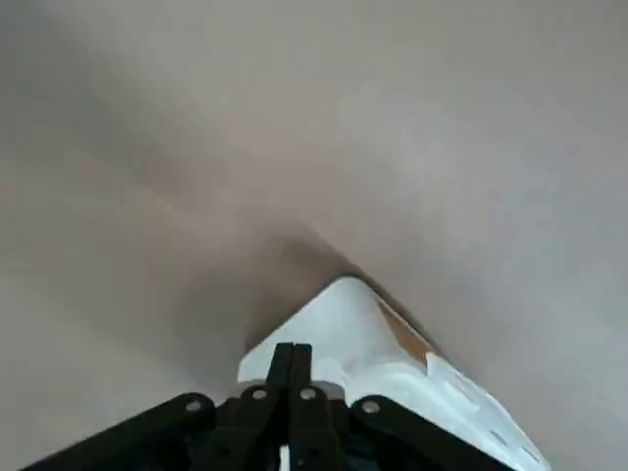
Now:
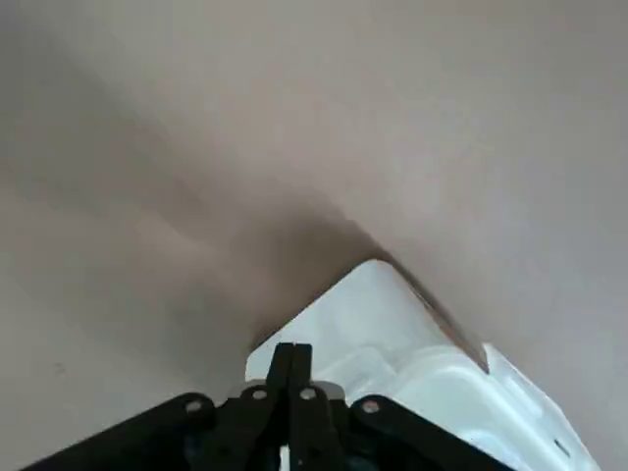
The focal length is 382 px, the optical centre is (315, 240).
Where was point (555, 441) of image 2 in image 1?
[492, 432]
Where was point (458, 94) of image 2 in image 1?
[419, 136]
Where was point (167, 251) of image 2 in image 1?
[168, 269]
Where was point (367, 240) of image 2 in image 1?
[343, 260]
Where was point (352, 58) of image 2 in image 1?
[325, 108]
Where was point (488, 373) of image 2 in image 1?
[427, 377]
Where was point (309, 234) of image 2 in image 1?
[292, 254]
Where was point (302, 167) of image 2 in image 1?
[284, 198]
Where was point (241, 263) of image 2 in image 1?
[233, 278]
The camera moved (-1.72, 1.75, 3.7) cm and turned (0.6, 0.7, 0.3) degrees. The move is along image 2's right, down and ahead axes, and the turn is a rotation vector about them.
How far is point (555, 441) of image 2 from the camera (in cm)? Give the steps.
In image 1: (492, 432)
Lens distortion: small
Without the rotation = (492, 432) rotated by (-0.6, -0.7, -0.3) degrees = (488, 435)
Disparity in x = 488 − 555 = -67 px
Pixels from centre = 488 − 315 = 173 px
Depth = (focal length × move right − pixels from centre × move ahead) ÷ disparity = (382 × (-1.72) − 173 × 3.7) ÷ (-67) = (-657.04 − 640.1) ÷ (-67) = -1297.14 ÷ (-67) = 19.4 cm
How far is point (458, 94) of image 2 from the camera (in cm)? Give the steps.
In image 1: (419, 136)
Lens distortion: small
Without the rotation = (419, 136) rotated by (-0.6, -0.7, -0.3) degrees = (413, 140)
Disparity in y = 140 − 94 = 46 px
Pixels from centre = 140 − 240 = -100 px
Depth = (focal length × move down − pixels from centre × move ahead) ÷ disparity = (382 × 1.75 − (-100) × 3.7) ÷ 46 = (668.5 − (-370)) ÷ 46 = 1038.5 ÷ 46 = 22.6 cm
